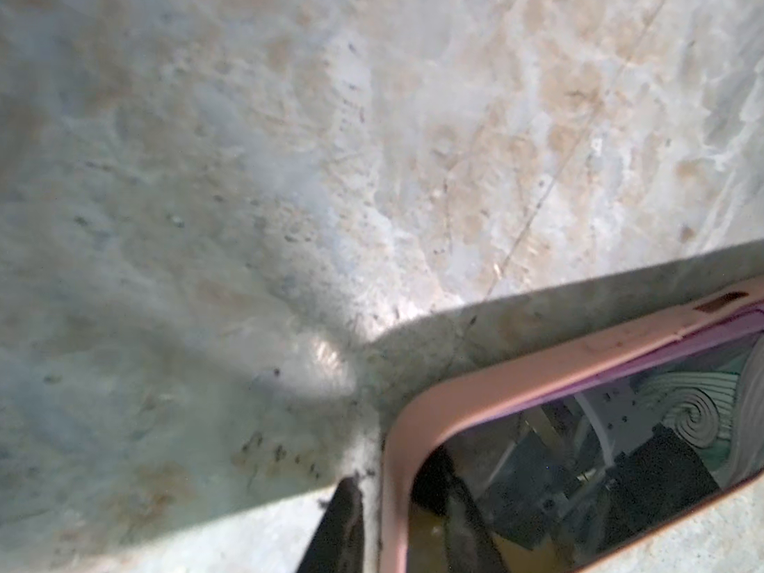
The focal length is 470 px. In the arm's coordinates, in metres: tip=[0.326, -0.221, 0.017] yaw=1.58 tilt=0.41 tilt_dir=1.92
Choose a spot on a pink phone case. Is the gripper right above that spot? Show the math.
Pink phone case: at (493, 392)
Going straight down, the gripper lands at: (393, 503)
Offset right in the picture ~ 0.022 m
Offset up in the picture ~ 0.019 m
Picture right, in the arm's axes = (cos(yaw), sin(yaw)) = (cos(1.58), sin(1.58)) = (-0.009, 1.000)
Picture up, in the arm's axes = (-sin(yaw), cos(yaw)) = (-1.000, -0.009)
Move = offset right * picture right + offset up * picture up = 0.022 * (-0.009, 1.000) + 0.019 * (-1.000, -0.009) = (-0.019, 0.022) m
Goal = tip + move = (0.326, -0.221) + (-0.019, 0.022) = (0.307, -0.199) m
Distance to move = sqrt((-0.019)**2 + 0.022**2) = 0.029 m
Lined up (within 0.02 m)? 0.029 >= 0.02, so no
